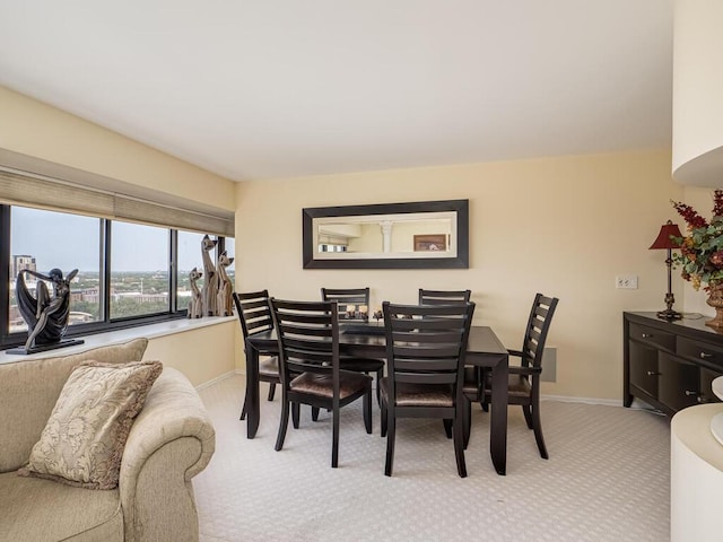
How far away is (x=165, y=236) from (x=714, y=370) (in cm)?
475

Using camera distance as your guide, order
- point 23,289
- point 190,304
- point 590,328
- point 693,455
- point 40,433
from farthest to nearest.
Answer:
1. point 190,304
2. point 590,328
3. point 23,289
4. point 40,433
5. point 693,455

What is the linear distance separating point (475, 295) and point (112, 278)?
3.45 metres

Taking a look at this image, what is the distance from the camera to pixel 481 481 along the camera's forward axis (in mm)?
2100

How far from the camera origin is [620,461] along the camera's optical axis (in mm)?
2311

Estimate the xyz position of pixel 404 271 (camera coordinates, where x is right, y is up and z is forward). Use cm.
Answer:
(46, -1, 380)

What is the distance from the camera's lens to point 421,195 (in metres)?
3.76

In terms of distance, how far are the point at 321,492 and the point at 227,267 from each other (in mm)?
3089

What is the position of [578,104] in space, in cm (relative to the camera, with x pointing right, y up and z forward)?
(140, 107, 232)

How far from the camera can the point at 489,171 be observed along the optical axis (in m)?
3.57

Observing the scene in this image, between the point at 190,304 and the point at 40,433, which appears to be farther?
the point at 190,304

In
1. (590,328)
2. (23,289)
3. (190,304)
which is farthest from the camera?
(190,304)

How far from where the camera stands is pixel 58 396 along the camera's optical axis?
157 centimetres

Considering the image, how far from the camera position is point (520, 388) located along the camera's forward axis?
240cm

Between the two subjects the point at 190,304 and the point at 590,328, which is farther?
the point at 190,304

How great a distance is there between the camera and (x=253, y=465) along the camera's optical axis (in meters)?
2.27

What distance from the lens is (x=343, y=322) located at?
307cm

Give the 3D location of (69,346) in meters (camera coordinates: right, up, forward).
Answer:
(-2.10, -0.54, 2.61)

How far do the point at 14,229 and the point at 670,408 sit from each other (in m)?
4.87

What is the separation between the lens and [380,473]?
218 cm

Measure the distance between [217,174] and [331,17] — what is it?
2879 mm

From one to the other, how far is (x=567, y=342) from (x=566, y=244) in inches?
36.4

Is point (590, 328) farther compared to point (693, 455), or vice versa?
point (590, 328)
